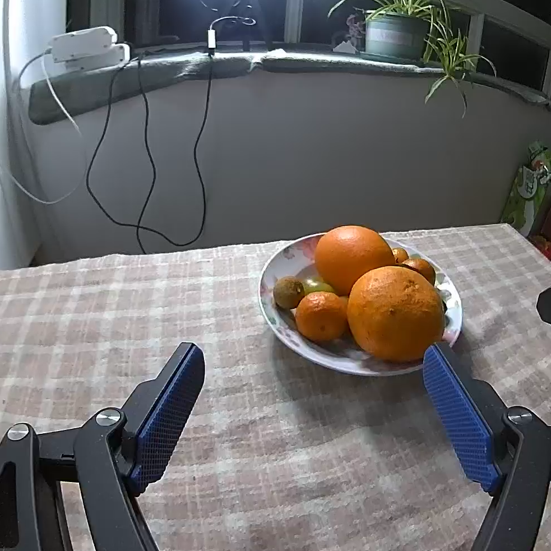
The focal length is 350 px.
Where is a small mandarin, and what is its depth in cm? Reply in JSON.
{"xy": [321, 315], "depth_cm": 24.9}
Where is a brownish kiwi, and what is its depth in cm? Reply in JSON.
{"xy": [288, 292], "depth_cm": 26.8}
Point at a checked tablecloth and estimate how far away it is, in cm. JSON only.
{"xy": [97, 331], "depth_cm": 26.2}
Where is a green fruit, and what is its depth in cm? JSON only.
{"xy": [318, 285], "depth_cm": 28.9}
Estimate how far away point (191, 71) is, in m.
0.48
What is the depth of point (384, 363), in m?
0.24
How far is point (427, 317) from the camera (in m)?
0.22
